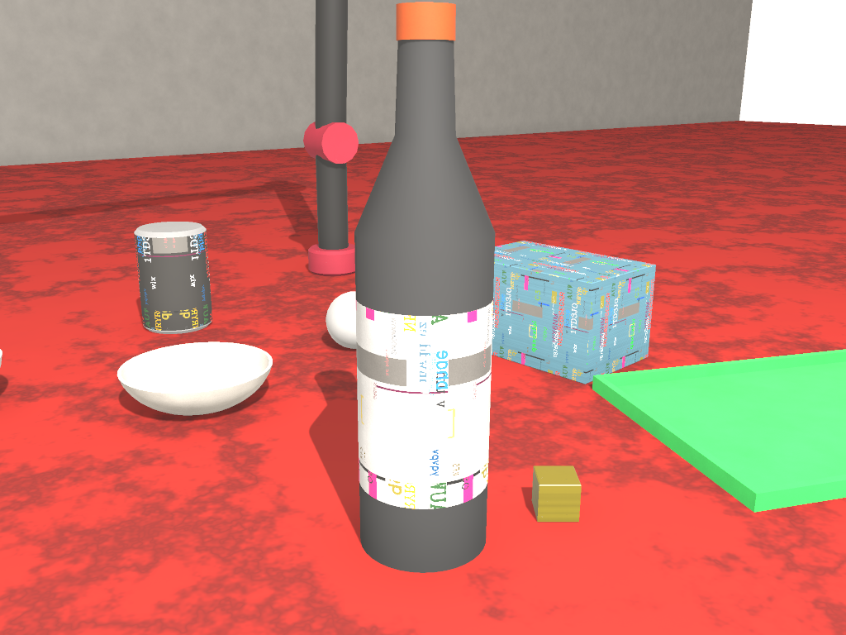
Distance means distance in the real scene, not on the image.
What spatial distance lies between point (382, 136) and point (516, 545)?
2.979m

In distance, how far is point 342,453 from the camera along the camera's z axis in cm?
60.2

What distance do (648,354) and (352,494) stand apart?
1.300 feet

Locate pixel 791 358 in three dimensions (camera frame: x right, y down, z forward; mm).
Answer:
(347, 39, 772)

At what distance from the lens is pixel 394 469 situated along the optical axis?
444 millimetres

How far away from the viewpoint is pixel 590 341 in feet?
2.391

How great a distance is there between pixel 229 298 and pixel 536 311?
0.431m

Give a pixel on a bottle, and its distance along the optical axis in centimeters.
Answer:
(424, 322), 41.7 centimeters

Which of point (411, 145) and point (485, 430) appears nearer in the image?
point (411, 145)

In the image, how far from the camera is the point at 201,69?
2.771m

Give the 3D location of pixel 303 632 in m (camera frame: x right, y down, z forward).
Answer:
(-0.060, 0.158, 0.409)

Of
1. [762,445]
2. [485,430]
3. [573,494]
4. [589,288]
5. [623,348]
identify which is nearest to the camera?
[485,430]

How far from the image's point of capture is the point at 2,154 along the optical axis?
243.3 cm

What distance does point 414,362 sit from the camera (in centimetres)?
42.3

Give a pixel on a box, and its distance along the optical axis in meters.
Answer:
(570, 309), 0.734 meters

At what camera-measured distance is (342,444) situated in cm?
61.7

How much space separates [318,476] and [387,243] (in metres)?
0.222

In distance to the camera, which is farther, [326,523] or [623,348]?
[623,348]

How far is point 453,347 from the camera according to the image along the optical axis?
0.424 meters
